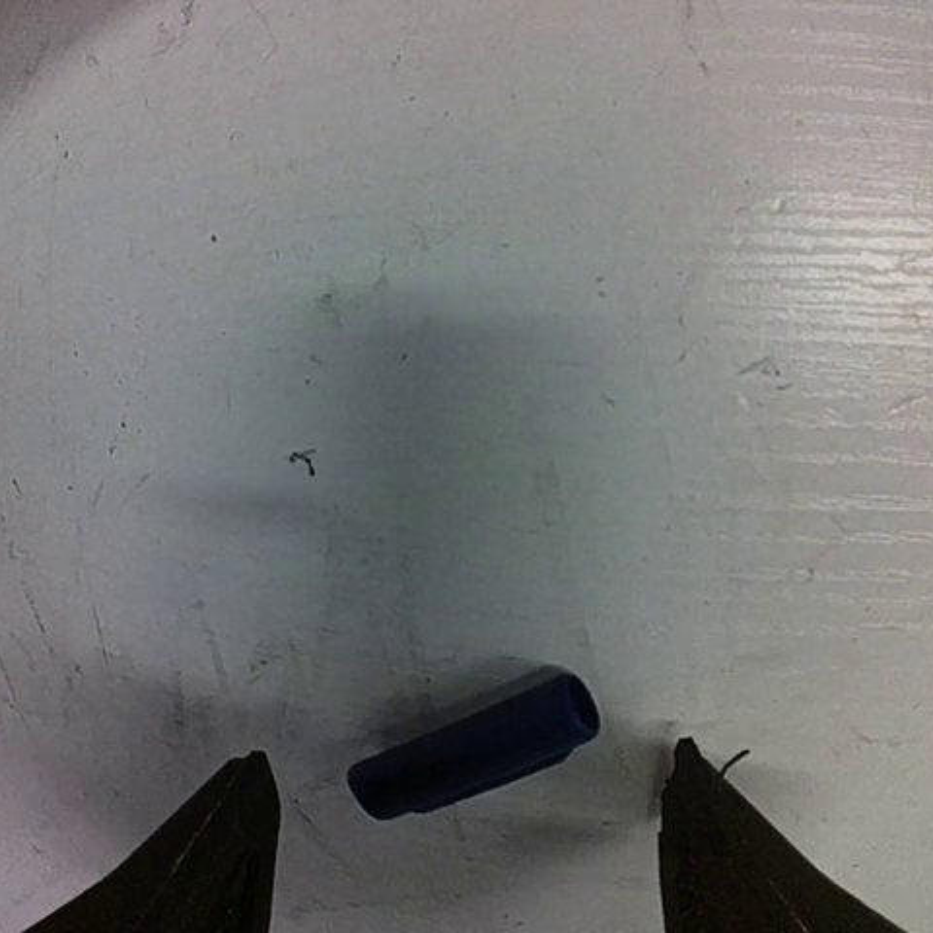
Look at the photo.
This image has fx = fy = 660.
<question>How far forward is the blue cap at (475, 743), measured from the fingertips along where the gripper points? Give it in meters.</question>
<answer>0.005 m</answer>
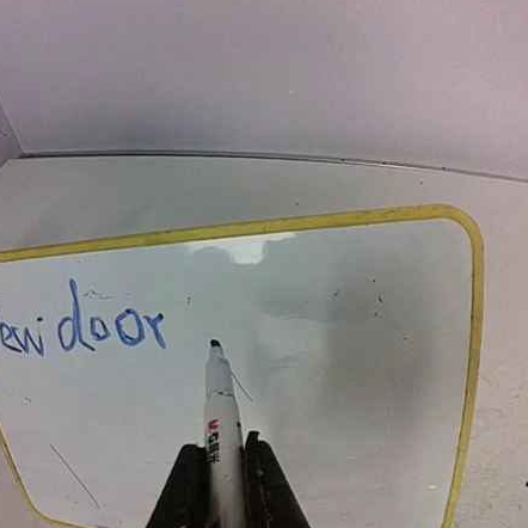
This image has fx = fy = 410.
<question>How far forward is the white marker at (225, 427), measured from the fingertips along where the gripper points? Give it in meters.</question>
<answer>0.008 m</answer>
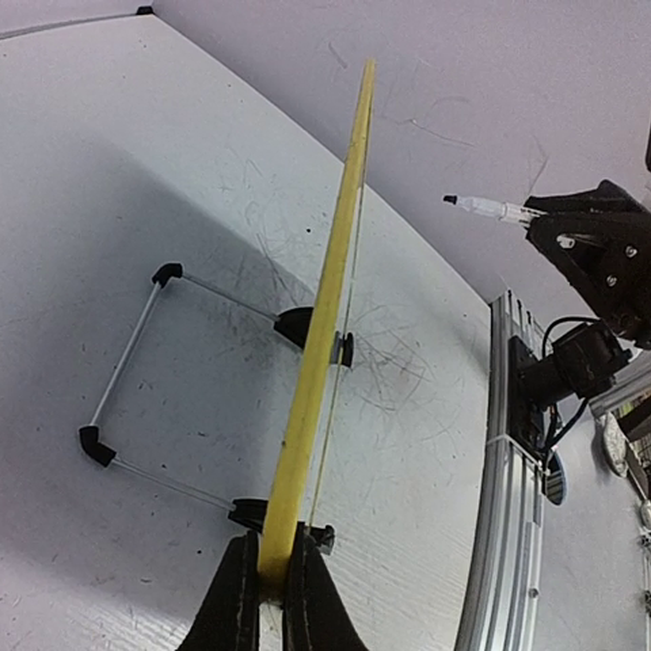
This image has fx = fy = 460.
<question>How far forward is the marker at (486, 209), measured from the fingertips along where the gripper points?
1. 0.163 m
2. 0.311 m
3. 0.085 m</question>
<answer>1.</answer>
